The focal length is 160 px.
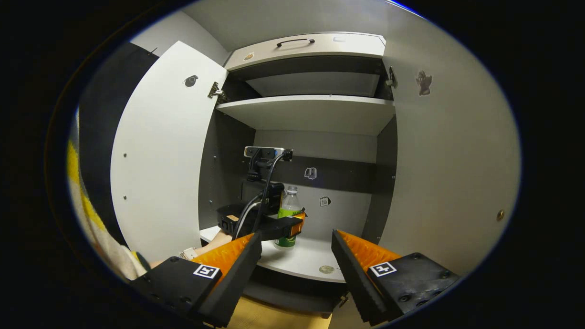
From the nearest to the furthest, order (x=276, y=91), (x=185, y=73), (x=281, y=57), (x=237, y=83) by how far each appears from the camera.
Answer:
(x=185, y=73) → (x=281, y=57) → (x=237, y=83) → (x=276, y=91)

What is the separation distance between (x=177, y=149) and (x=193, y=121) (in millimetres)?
46

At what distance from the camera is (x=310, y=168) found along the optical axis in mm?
261

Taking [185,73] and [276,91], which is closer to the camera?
[185,73]

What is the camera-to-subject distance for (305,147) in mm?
268

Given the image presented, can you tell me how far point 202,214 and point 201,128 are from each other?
5.70 inches

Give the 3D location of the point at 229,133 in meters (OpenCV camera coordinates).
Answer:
(-0.107, -0.059, 0.236)

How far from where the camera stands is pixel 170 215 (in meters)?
0.138

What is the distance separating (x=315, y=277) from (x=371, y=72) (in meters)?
0.313

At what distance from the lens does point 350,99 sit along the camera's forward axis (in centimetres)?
13.5

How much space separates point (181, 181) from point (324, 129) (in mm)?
237

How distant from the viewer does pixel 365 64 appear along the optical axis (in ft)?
0.473

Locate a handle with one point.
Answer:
(295, 40)

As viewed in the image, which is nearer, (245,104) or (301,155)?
(245,104)

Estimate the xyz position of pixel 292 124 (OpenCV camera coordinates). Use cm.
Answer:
(0.0, -7.6, 24.6)

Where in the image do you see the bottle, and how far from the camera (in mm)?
(289, 207), 201 mm

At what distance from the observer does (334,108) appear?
0.162 metres

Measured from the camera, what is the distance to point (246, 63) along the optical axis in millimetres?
176

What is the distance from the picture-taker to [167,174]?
0.447 feet
